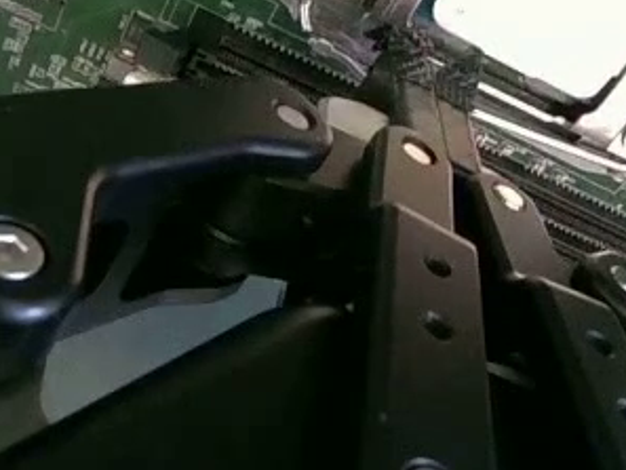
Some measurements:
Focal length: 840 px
Which of these two is further from the camera: the spot at (x=386, y=74), the spot at (x=616, y=445)?
spot at (x=386, y=74)
What is the distance between the camera and the spot at (x=17, y=230)? Answer in centimetres.
7.5
I want the depth gap: how far behind the spot at (x=79, y=253) is the spot at (x=47, y=83)? Answer in centimetres.
9.9
The spot at (x=386, y=74) from the spot at (x=79, y=253), distance? Answer in centimetres.
8.2
